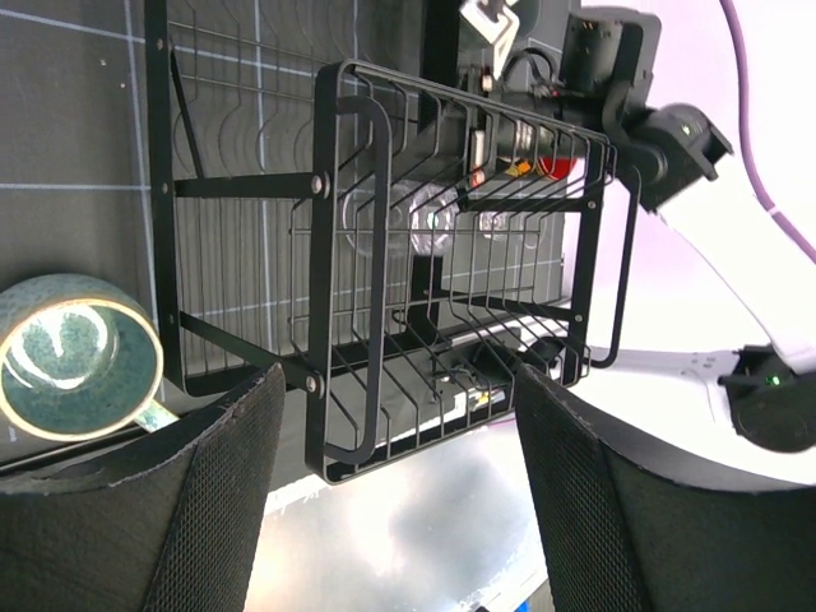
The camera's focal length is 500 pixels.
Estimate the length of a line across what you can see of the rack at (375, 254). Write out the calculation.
Real size ≈ 35.0 cm
Edge pixels: (153, 243), (598, 229)
Size in pixels = √((598 − 153)² + (243 − 229)²) = 445 px
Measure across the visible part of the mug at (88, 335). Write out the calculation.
Real size ≈ 10.5 cm
Edge pixels: (88, 277), (88, 439)
Size in pixels = 439 − 277 = 162 px
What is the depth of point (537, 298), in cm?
83.7
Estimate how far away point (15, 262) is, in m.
0.344
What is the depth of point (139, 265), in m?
0.400
